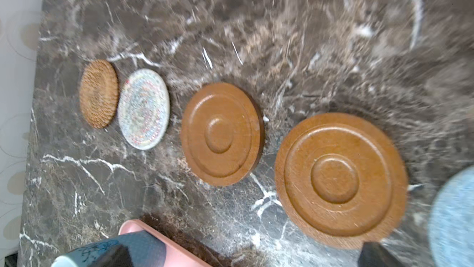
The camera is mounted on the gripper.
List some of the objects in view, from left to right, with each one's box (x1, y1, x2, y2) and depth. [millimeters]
1. brown wooden coaster: [79, 60, 119, 129]; 395 mm
2. white speckled coaster: [118, 69, 170, 150]; 337 mm
3. brown wooden coaster: [181, 83, 264, 186]; 272 mm
4. brown wooden coaster: [275, 113, 407, 249]; 209 mm

